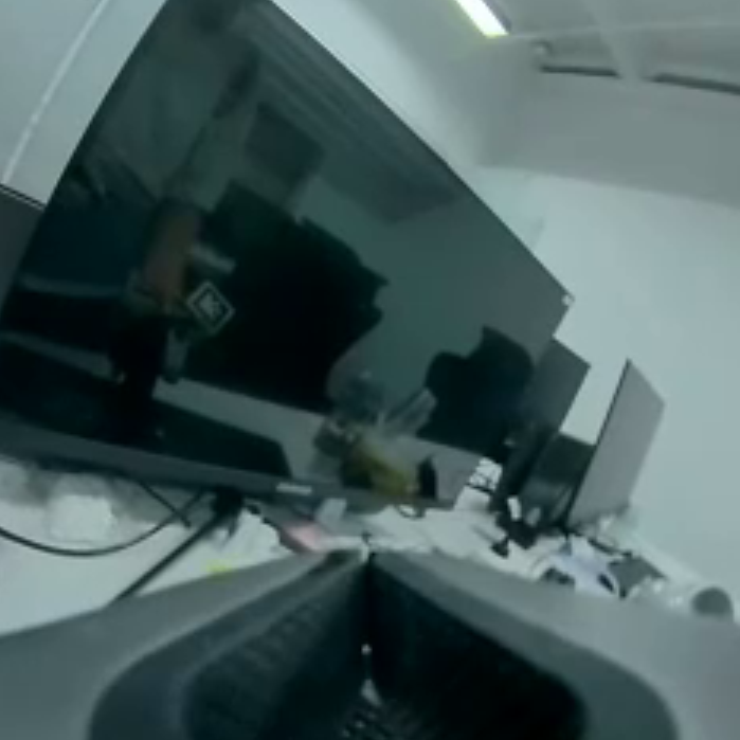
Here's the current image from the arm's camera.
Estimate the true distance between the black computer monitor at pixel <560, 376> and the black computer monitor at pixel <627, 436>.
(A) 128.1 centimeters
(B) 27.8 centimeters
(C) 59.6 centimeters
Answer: B
